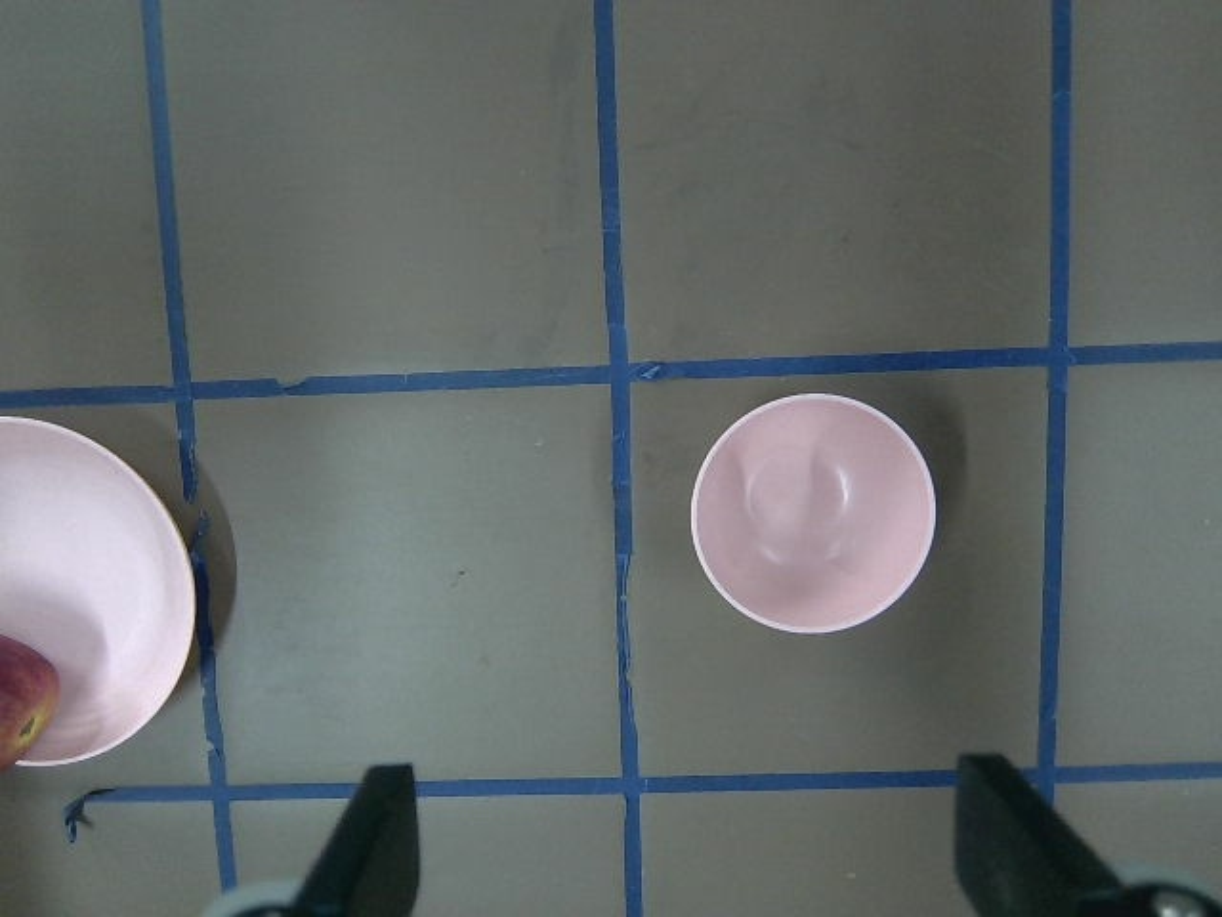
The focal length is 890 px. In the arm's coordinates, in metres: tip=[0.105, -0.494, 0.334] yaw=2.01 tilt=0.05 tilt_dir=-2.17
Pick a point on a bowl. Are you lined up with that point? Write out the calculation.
Bowl: pixel (812, 497)
Spot straight below the gripper: (658, 530)
Error right in the picture: about 0.084 m
Error up in the picture: about 0.017 m
Picture right, in the arm's axes = (cos(yaw), sin(yaw)) = (cos(2.01), sin(2.01)) = (-0.425, 0.905)
Picture up, in the arm's axes = (-sin(yaw), cos(yaw)) = (-0.905, -0.425)
Move = error right * picture right + error up * picture up = 0.084 * (-0.425, 0.905) + 0.017 * (-0.905, -0.425) = (-0.051, 0.069) m
New position = tip + move = (0.105, -0.494) + (-0.051, 0.069) = (0.054, -0.425) m
Distance to move = sqrt((-0.051)^2 + 0.069^2) = 0.086 m
Lined up (within 0.02 m)? 0.086 >= 0.02, so no
